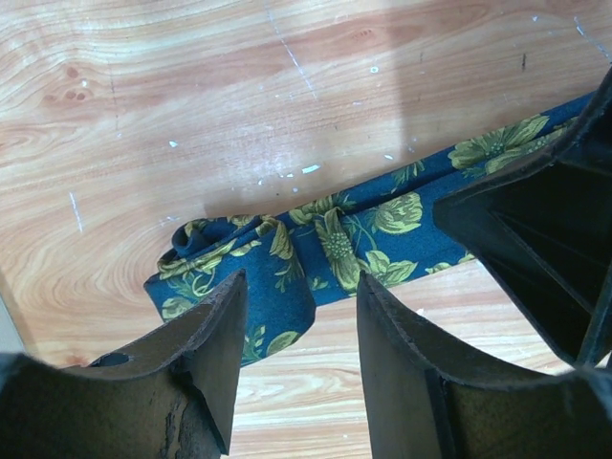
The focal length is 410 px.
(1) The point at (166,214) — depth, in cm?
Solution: 22.2 cm.
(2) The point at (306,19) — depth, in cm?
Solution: 18.3 cm.
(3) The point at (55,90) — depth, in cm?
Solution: 20.5 cm.
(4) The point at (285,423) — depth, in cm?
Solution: 26.3 cm.
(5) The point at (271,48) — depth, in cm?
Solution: 18.8 cm.
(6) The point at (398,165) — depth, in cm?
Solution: 20.1 cm.
